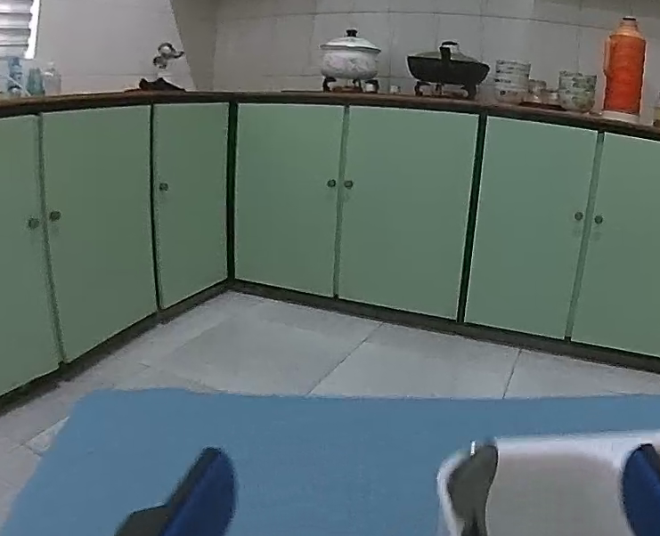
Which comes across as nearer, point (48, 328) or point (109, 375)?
point (48, 328)

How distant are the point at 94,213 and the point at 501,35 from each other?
165.2cm

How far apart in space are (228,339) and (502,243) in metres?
0.948

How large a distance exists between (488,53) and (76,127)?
1574 millimetres

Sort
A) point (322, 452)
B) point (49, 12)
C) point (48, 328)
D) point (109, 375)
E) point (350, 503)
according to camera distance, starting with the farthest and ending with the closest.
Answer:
1. point (49, 12)
2. point (109, 375)
3. point (48, 328)
4. point (322, 452)
5. point (350, 503)

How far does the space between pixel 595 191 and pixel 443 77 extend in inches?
27.29

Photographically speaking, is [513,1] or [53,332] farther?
[513,1]

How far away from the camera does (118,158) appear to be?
5.052 ft

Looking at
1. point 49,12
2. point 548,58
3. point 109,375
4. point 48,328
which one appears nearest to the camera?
point 48,328

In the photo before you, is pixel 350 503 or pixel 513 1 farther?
pixel 513 1

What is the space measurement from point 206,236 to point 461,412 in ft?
5.632

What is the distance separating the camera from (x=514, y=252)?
5.475ft

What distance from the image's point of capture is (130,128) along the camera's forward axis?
156.6 centimetres

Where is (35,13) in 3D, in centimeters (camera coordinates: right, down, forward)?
(-112.1, -92.6, 163.7)

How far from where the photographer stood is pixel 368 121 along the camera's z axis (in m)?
1.785

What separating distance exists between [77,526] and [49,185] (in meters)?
1.245

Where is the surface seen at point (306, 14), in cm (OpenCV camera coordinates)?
(-14.5, -117.7, 235.6)

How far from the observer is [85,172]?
1432mm

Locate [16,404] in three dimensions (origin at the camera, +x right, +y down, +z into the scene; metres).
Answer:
(-0.889, 0.354, 1.304)

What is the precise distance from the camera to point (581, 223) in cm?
154.4

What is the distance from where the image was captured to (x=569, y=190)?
153.7cm

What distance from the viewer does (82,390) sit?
1.412 meters

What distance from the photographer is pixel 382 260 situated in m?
1.894
